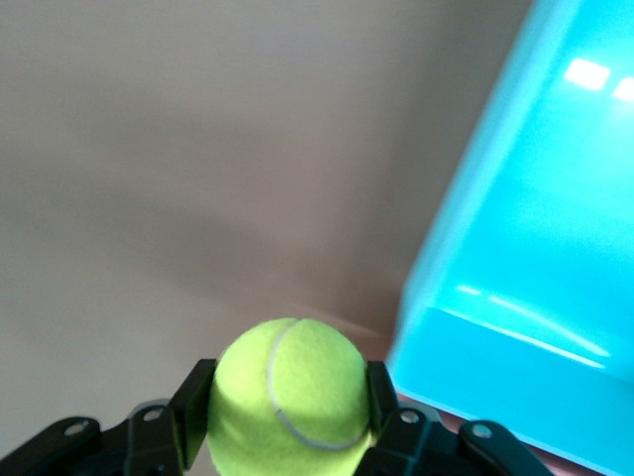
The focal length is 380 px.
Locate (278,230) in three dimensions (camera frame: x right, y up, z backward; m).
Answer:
(-0.031, 0.007, -0.293)

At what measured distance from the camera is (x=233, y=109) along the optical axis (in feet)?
0.888

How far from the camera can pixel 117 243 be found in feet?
1.069

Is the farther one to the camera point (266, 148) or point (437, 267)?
point (266, 148)

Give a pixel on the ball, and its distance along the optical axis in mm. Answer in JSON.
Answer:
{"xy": [287, 392], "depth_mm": 123}

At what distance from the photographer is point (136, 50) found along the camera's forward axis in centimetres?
27.0

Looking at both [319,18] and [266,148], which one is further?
[266,148]

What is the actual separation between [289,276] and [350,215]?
2.74 inches

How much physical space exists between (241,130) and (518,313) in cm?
24.2

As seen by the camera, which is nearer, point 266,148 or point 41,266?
point 266,148

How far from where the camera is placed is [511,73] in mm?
231

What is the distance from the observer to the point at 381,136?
25.7 cm

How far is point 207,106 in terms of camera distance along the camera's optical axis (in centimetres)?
27.4

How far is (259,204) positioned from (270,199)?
0.010m

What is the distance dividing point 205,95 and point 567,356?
0.325 meters

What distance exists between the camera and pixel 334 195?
0.277m

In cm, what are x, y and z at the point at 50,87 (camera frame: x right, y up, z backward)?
(-20.8, 11.7, -29.2)

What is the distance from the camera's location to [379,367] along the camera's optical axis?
0.146 metres
